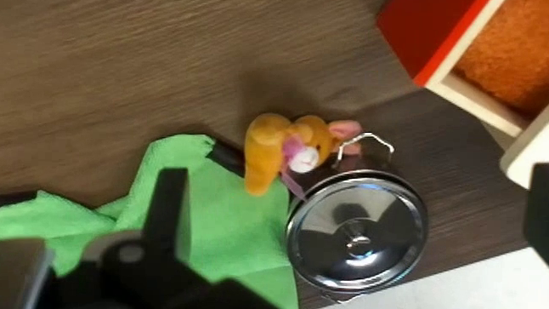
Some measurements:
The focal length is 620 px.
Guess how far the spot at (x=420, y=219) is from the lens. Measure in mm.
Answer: ~417mm
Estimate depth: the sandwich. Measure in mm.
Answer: I can't find the sandwich in this picture.
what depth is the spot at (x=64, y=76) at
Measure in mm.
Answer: ~384mm
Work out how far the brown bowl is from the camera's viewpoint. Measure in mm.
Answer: I can't tell, because I don't see any brown bowl.
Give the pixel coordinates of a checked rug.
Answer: I don't see the checked rug anywhere in the frame.
